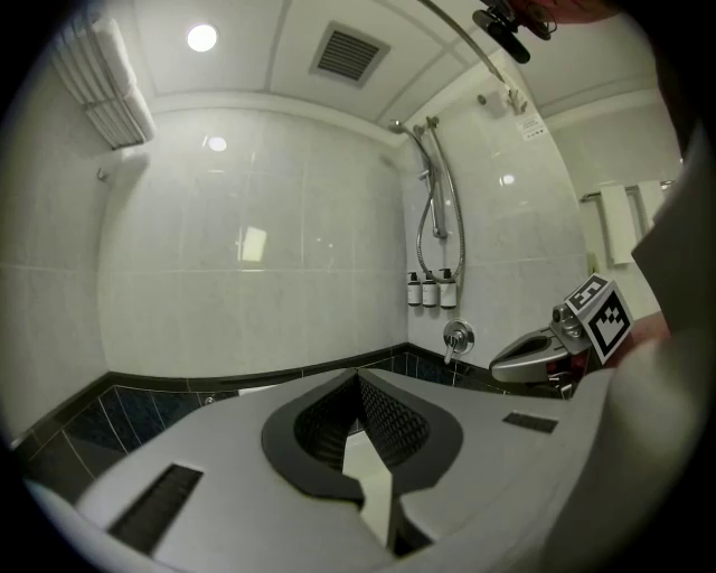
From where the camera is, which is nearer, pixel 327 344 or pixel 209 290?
pixel 209 290

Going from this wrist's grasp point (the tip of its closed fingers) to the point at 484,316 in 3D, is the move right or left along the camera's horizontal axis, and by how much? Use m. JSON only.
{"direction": "right", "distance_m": 0.482}

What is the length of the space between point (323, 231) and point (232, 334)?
0.539 meters

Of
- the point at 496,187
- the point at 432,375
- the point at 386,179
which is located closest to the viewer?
the point at 496,187

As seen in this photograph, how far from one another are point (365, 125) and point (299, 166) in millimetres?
500

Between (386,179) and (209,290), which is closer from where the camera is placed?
(209,290)

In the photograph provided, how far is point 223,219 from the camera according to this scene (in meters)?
0.510

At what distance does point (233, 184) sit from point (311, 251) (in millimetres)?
417

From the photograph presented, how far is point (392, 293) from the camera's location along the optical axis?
85.3 centimetres

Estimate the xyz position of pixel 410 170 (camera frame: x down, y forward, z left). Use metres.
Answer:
(-0.635, 0.824, -0.321)

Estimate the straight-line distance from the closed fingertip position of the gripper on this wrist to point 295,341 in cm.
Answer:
60.0

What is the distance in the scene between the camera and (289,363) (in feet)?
2.023

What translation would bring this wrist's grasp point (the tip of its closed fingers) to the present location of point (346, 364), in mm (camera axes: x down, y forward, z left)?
(318, 621, 39)

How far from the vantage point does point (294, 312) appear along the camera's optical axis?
63.3 centimetres

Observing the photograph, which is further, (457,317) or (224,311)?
(457,317)

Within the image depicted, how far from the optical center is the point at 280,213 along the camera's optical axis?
1.994 feet

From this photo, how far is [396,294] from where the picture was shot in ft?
2.839

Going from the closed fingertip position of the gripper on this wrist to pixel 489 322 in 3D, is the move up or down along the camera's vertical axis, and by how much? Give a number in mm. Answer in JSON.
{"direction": "down", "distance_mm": 92}

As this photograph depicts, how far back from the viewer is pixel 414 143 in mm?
766

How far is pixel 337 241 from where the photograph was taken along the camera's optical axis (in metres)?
0.717

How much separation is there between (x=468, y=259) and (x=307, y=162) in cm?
80.0

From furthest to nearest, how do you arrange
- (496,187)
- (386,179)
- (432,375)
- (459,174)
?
(386,179) → (432,375) → (459,174) → (496,187)

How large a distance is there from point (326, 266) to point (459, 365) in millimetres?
707

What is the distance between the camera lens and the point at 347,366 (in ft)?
2.400

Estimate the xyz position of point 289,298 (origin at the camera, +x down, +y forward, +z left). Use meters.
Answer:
(0.058, 0.625, 0.244)

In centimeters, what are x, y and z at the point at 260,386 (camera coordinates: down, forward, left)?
(40.7, 55.5, 36.4)

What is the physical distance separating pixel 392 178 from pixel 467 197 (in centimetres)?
46.4
